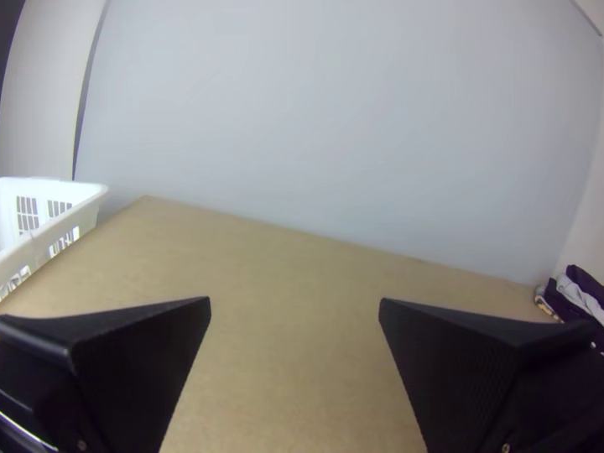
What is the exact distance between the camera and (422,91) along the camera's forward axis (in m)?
0.642

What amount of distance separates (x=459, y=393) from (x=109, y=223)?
0.478 metres

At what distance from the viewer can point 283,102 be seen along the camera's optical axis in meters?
0.664

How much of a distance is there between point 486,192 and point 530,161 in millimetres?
216

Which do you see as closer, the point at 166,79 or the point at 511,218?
the point at 166,79

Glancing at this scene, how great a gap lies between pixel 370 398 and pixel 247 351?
12.4 cm

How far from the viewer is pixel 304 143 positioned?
0.700 metres

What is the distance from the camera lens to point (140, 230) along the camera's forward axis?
39.6 cm

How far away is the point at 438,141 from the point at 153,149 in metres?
0.771

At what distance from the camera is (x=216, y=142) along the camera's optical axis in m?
0.701

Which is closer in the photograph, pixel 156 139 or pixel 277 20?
pixel 277 20

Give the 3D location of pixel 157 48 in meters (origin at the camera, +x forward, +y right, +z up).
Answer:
(0.606, -0.388, 0.489)

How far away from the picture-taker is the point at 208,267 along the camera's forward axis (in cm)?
36.3

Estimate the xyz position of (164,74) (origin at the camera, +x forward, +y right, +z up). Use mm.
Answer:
(634, -363, 411)

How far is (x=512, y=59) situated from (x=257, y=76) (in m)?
0.756

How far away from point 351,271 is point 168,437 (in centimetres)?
37.1

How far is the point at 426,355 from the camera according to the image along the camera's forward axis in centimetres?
7.5

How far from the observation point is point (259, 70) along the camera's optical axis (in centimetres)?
63.6

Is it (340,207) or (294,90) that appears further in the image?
(340,207)

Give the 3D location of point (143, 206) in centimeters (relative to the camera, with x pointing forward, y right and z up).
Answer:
(47.8, -29.4, 3.8)

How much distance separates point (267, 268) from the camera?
40.4 cm
